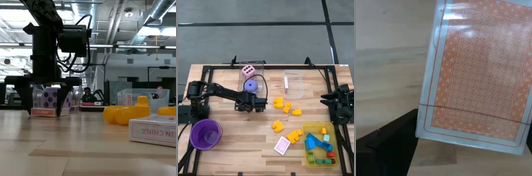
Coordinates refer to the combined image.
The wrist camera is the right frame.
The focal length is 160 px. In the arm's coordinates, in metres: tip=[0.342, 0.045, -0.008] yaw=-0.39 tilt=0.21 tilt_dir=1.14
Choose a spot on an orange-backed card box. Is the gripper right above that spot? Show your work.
Orange-backed card box: at (488, 73)
Where the gripper would land: (472, 117)
Offset right in the picture: about 0.007 m
Offset up in the picture: about 0.031 m
Picture right, in the arm's axes = (cos(yaw), sin(yaw)) = (cos(-0.39), sin(-0.39)) = (0.925, -0.380)
Picture up, in the arm's axes = (-sin(yaw), cos(yaw)) = (0.380, 0.925)
Move = offset right * picture right + offset up * picture up = 0.007 * (0.925, -0.380) + 0.031 * (0.380, 0.925) = (0.018, 0.026) m
Goal = tip + move = (0.342, 0.045) + (0.018, 0.026) = (0.360, 0.071) m
Length of the move = sqrt(0.018^2 + 0.026^2) = 0.032 m
Lined up (within 0.02 m)? 0.032 >= 0.02, so no
